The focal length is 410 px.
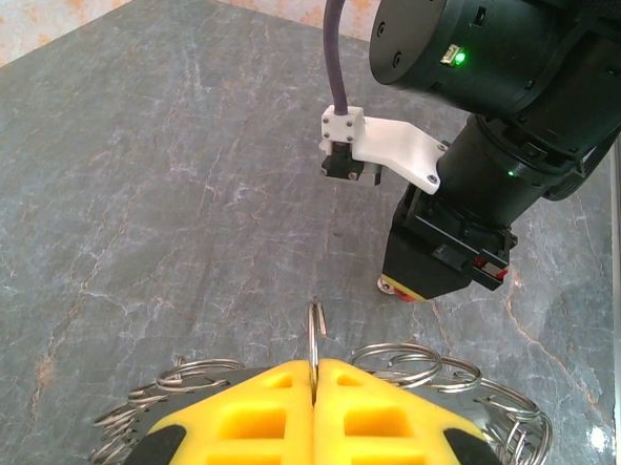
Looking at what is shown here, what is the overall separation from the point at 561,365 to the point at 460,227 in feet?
0.518

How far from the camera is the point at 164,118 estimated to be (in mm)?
455

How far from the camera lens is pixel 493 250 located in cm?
22.7

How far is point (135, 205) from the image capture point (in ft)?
1.221

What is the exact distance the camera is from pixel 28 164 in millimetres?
398

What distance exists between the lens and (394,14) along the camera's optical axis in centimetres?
17.6

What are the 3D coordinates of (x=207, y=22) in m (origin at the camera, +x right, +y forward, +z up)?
(-0.153, 0.607, 0.312)

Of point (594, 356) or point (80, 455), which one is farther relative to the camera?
point (594, 356)

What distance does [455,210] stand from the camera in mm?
233

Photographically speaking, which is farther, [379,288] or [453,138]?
[453,138]

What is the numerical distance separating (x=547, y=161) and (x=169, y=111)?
394 millimetres

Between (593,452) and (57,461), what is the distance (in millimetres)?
330

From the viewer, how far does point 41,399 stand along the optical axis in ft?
0.863

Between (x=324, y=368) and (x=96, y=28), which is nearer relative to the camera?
(x=324, y=368)

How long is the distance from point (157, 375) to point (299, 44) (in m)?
0.481

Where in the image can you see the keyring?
(315,326)

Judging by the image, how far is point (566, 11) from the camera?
15.1 centimetres

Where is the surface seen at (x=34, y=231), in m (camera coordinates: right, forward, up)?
(-0.235, 0.346, 0.001)
